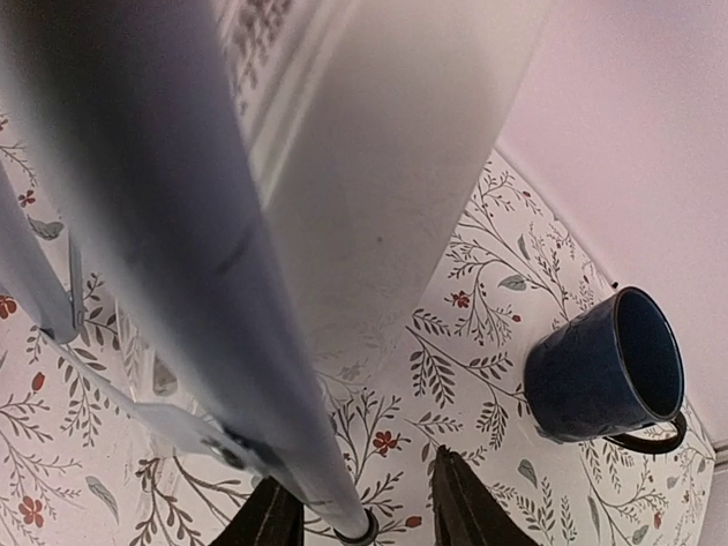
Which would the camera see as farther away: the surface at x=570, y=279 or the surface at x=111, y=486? surface at x=570, y=279
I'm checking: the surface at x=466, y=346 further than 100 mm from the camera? yes
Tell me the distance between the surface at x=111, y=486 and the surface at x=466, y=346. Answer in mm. 218
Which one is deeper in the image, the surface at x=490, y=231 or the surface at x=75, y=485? surface at x=490, y=231
